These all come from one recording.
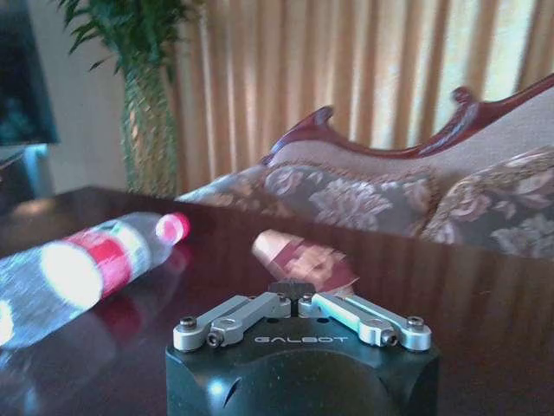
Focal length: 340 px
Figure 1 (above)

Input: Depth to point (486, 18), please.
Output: Approx. 63.9 in
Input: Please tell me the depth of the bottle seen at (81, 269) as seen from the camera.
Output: Approx. 10.2 in
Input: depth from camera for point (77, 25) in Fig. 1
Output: Approx. 88.6 in
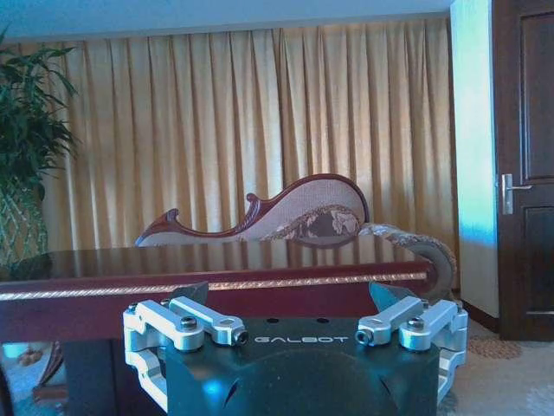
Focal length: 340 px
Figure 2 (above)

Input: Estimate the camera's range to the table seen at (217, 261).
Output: Approx. 35.7 in
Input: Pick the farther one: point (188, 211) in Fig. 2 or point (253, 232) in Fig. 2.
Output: Point (188, 211) in Fig. 2
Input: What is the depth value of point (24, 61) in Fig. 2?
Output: Approx. 87.1 in
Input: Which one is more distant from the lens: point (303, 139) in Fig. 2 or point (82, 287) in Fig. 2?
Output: Point (303, 139) in Fig. 2
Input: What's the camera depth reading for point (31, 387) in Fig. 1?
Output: Approx. 8.4 in
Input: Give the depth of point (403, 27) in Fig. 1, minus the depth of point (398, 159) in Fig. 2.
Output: -45.1 in
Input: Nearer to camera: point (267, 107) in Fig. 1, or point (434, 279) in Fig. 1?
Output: Point (434, 279) in Fig. 1
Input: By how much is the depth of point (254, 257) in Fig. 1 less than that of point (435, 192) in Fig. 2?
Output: 101.1 in
